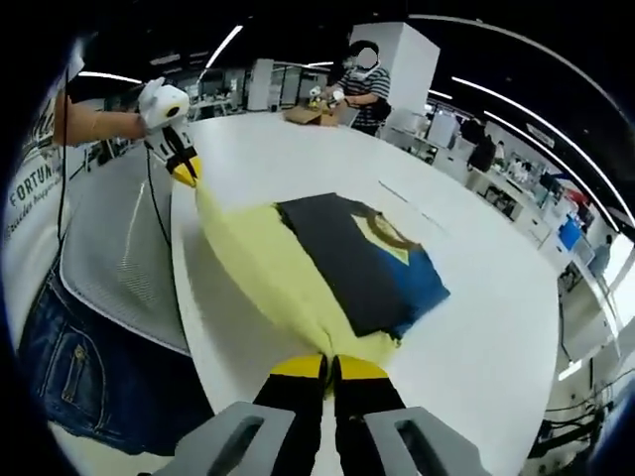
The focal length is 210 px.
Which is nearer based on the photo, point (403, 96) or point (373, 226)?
point (373, 226)

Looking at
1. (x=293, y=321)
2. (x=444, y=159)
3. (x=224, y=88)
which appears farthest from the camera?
(x=224, y=88)

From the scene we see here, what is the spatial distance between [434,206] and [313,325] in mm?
587

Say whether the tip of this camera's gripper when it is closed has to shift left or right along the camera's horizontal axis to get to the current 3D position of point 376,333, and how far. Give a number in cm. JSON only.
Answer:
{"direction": "right", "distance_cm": 5.2}

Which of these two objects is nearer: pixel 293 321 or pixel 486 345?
pixel 293 321

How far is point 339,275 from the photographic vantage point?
0.296 meters

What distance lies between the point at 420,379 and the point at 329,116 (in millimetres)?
1473

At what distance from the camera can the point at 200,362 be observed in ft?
0.598

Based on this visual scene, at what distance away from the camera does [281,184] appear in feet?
1.586

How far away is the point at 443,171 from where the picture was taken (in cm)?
204.0

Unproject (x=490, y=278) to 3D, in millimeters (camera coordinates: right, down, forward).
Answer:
(383, 50, 378)

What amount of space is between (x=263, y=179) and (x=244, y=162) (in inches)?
6.14

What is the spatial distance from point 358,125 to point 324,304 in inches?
65.43

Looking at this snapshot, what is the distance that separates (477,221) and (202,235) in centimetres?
78.8

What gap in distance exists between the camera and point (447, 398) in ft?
0.610

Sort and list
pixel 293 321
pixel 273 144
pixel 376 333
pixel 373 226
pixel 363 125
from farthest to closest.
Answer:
pixel 363 125 → pixel 273 144 → pixel 373 226 → pixel 376 333 → pixel 293 321

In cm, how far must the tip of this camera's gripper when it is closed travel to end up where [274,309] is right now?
5.4

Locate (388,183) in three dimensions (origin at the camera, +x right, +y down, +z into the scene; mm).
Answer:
(198, -229, 616)

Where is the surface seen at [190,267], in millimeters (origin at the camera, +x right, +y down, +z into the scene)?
(-202, 16, 269)

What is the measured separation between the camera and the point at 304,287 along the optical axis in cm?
27.3

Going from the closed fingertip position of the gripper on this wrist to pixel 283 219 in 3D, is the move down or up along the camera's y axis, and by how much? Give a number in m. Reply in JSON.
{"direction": "up", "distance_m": 0.122}

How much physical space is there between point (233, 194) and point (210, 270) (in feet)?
0.726

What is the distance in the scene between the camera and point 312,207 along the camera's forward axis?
0.412 metres

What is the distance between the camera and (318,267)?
0.300 meters

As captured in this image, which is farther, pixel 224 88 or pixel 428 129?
pixel 224 88

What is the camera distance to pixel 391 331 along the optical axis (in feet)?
0.822

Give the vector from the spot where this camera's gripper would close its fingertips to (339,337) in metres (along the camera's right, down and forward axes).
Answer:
(0.005, 0.039, 0.105)
